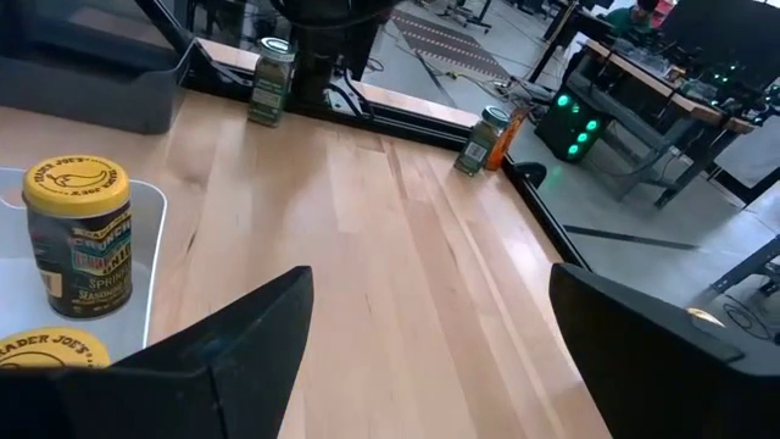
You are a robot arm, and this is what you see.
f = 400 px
You point straight at the yellow cap at x=34, y=349 after moving 152 mm to the left and 49 mm down.
The gap from the gripper tips to the jar at x=79, y=238 is around 231 mm.
Moving straight along its axis, the tool tip reaches the level of the yellow cap at x=34, y=349 after 33 mm.
